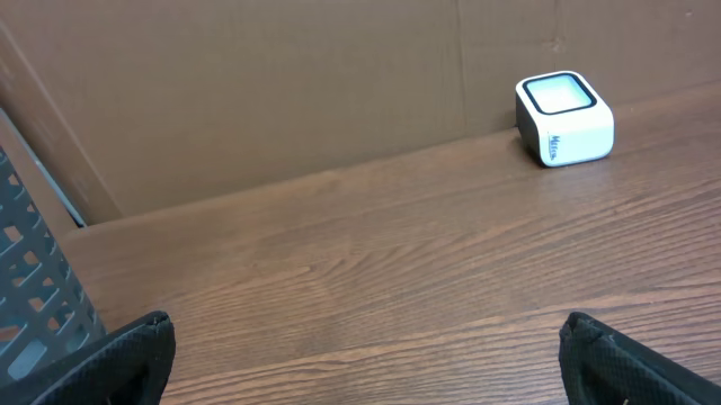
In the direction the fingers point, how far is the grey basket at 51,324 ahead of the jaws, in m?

0.111m.

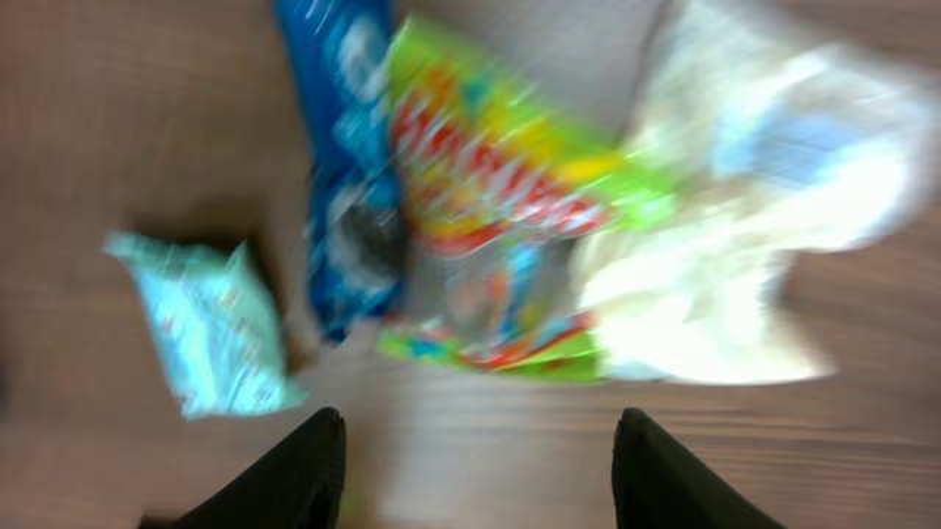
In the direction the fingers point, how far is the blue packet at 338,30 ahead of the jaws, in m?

0.148m.

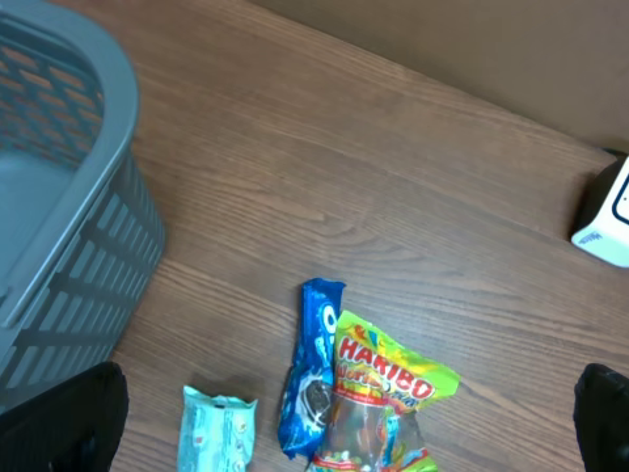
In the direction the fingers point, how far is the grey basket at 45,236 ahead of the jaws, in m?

0.126m.

